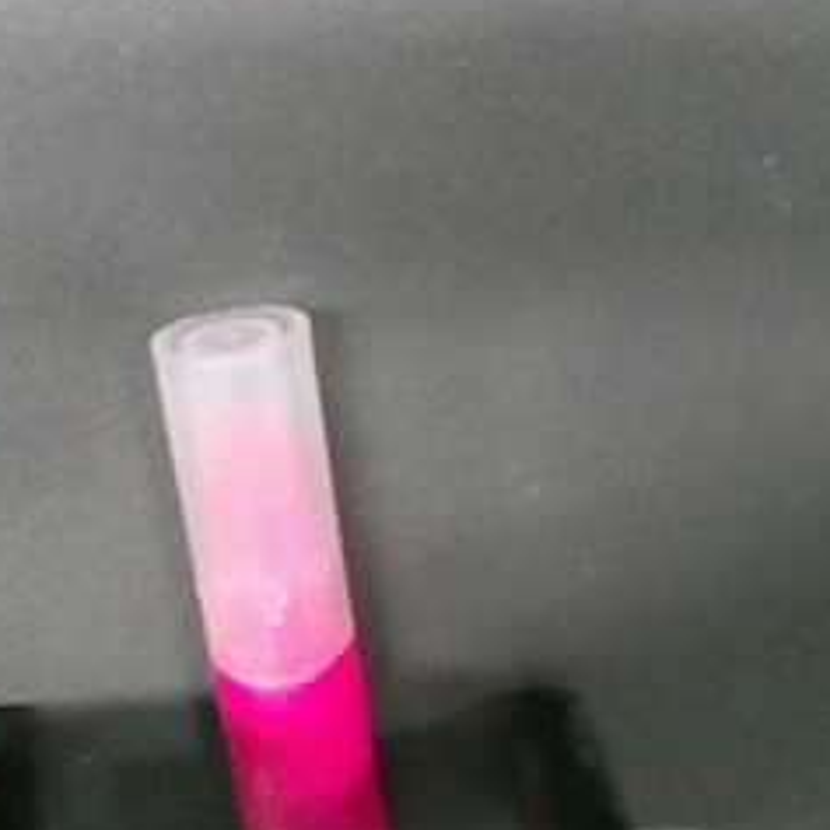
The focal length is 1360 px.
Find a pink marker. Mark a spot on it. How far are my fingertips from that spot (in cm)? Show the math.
Where the fingertips would meet: pixel (268, 819), depth ≈ 16.4 cm
Pink marker: pixel (239, 379), depth ≈ 13.0 cm
Forward = object depth − fingertip depth = 13.0 − 16.4 = -3.4 cm
Right of the fingertips ≈ -0.1 cm
Down from the fingertips ≈ -5.5 cm
Total distance = √(forward² + right² + down²) = √((-3.4)² + (-0.1)² + (-5.5)²) = 6.5 cm
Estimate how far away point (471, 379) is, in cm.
13.8
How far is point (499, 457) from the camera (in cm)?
14.1
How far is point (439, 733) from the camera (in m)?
0.151
